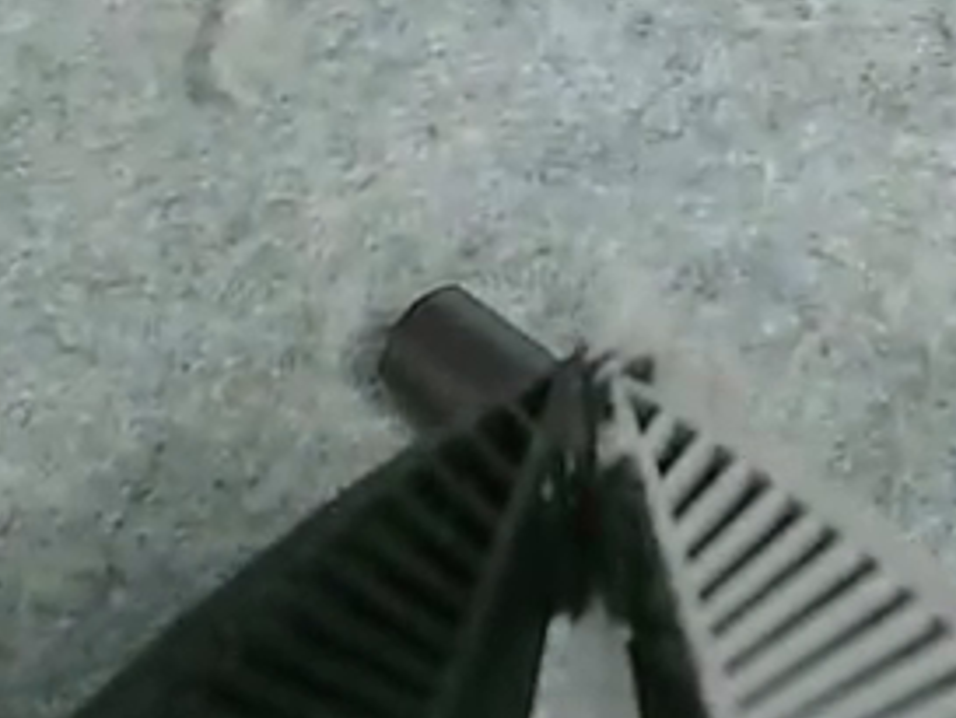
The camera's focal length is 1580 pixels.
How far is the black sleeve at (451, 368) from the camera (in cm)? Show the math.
Physical size ≈ 1.9 cm
Edges: (403, 417), (502, 318)
Size in the image = √((502 − 403)² + (417 − 318)²) = 140 px
Distance from the camera = focal length × physical size / size in the image = 1580 × 1.9 / 140 = 21.4 cm
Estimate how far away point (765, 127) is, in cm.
25.9
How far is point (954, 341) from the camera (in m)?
0.229
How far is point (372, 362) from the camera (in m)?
0.230
